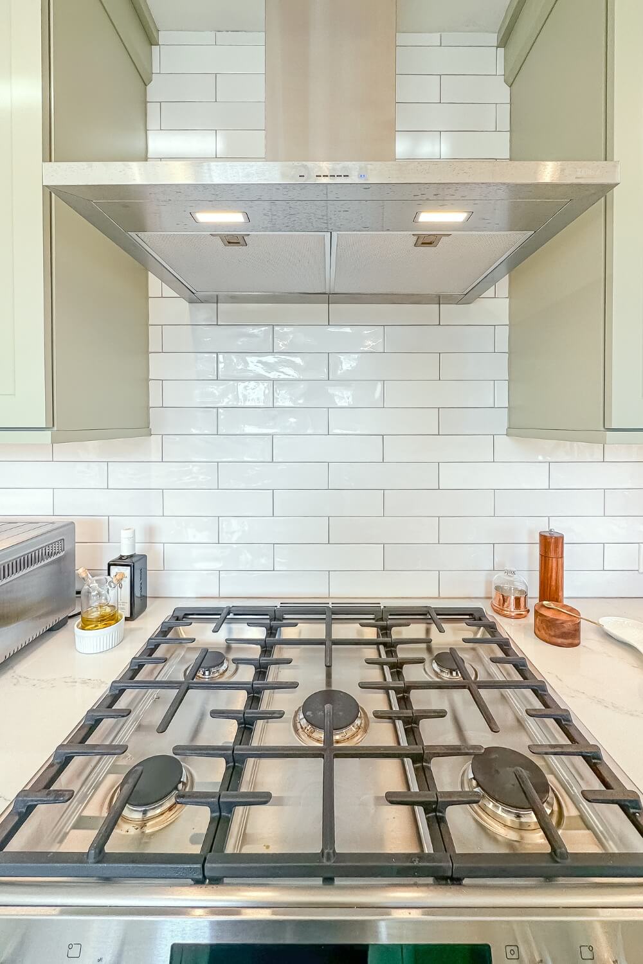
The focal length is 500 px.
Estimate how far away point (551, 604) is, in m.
1.258
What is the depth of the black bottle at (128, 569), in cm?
126.6
